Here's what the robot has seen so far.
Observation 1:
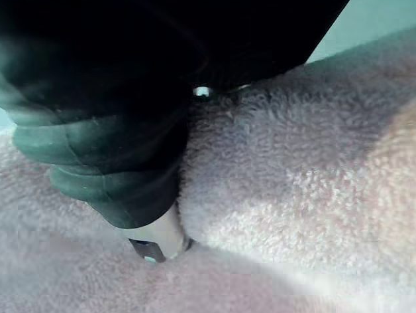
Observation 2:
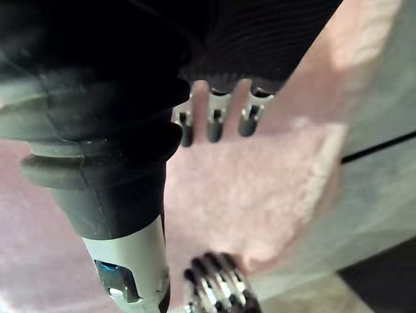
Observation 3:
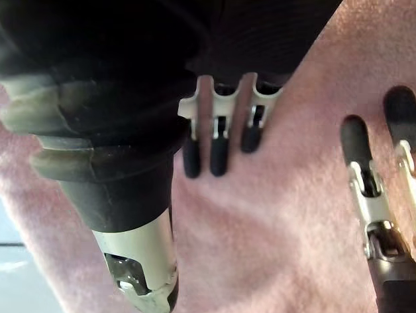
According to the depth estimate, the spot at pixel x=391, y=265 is nine centimetres from the camera.
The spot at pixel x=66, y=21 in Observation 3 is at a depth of three centimetres.
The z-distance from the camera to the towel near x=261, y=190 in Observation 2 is twenty-four centimetres.
